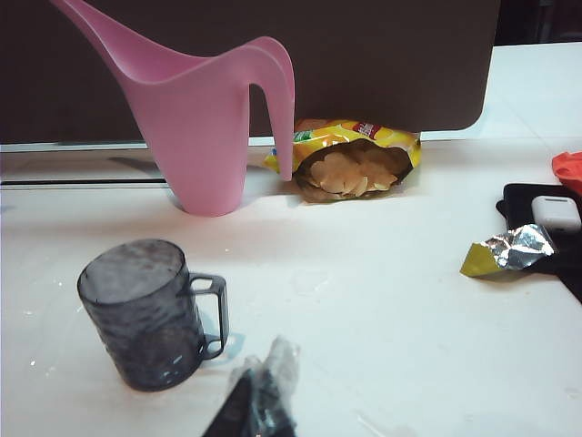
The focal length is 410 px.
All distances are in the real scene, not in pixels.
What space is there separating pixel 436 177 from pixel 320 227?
207 millimetres

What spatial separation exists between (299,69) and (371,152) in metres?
0.18

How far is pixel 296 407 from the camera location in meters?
0.31

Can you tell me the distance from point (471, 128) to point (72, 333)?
2.274 ft

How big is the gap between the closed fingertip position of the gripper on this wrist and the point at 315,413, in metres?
0.23

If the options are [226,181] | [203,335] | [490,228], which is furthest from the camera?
[226,181]

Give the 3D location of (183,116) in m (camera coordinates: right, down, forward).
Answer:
(-0.126, -0.112, 0.463)

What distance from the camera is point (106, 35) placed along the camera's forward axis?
48.8cm

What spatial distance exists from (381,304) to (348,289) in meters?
0.04

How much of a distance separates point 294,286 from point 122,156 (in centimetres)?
50.6

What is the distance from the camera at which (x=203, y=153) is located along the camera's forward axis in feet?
1.62

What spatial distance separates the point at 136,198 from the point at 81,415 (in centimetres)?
36.3

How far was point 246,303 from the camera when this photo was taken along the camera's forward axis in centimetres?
40.7

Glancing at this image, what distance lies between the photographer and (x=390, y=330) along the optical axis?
14.31 inches

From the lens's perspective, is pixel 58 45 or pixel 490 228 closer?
pixel 490 228

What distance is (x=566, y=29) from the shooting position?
3.12m

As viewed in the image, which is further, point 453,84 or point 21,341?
point 453,84

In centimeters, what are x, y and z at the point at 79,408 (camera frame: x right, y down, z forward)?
(-16.8, 14.9, 32.3)

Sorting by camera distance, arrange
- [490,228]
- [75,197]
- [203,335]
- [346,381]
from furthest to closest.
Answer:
[75,197] → [490,228] → [203,335] → [346,381]

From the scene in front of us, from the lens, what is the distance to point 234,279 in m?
0.44

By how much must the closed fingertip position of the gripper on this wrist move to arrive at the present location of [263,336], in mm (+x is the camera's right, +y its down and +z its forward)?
(-20, 69, 273)

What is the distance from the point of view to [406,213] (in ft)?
1.73

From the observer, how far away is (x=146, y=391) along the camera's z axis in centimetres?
33.0

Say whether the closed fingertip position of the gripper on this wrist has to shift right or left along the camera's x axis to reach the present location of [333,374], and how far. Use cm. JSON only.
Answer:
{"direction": "right", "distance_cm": 3.8}

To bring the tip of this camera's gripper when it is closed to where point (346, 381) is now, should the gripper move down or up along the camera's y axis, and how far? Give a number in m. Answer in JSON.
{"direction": "down", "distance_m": 0.091}

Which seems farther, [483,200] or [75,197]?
[75,197]

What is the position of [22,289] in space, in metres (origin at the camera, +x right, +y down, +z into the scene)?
(-0.301, 0.080, 0.456)
